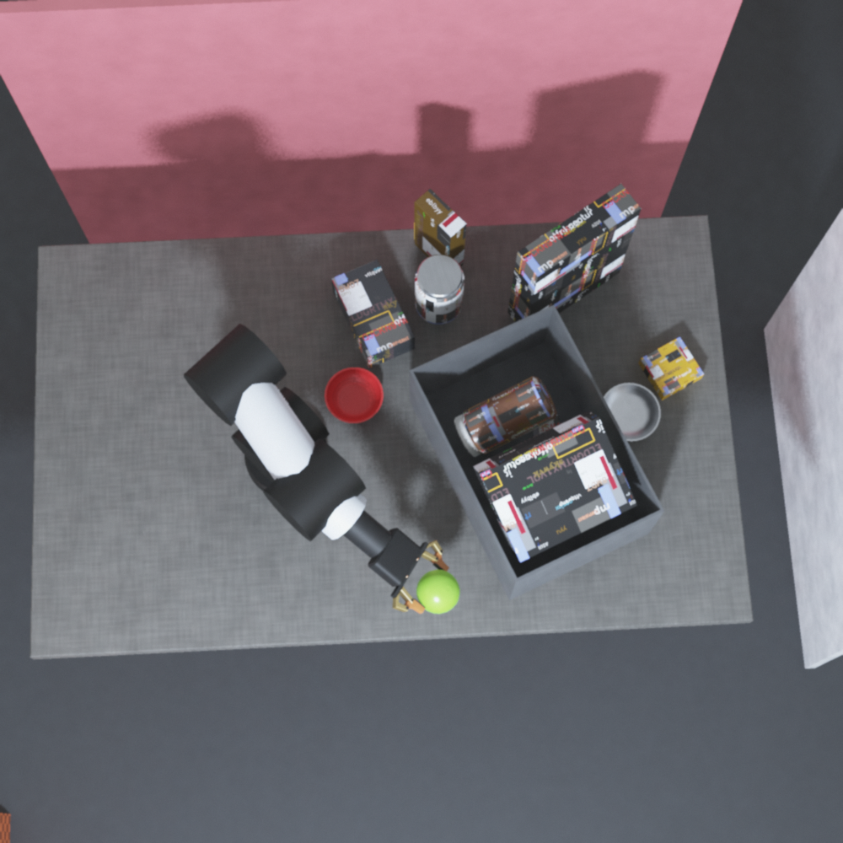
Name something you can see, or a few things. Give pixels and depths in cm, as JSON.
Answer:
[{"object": "bowl", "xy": [353, 395], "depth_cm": 260.5}]

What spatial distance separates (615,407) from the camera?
8.532 ft

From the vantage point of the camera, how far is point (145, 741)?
3.10 metres

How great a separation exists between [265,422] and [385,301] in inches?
16.04

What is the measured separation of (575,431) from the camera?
2.35m

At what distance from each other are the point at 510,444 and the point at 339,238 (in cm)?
47.9

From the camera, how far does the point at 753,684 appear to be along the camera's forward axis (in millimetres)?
3136

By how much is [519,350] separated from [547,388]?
81mm

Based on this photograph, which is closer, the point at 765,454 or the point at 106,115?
the point at 106,115

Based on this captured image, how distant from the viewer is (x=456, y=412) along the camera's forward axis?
259.8 cm

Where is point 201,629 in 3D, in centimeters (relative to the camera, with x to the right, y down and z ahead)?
(-36.0, 34.0, 249.7)

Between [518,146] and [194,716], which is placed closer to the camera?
[518,146]

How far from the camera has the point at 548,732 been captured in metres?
3.11

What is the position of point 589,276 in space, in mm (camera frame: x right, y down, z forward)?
(283, -244, 2569)

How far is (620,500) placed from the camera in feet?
7.82

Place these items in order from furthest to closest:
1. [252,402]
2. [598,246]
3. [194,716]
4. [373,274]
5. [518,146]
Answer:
[194,716] > [518,146] > [373,274] > [598,246] > [252,402]

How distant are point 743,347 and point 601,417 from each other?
963 millimetres

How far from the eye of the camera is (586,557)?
8.075 feet
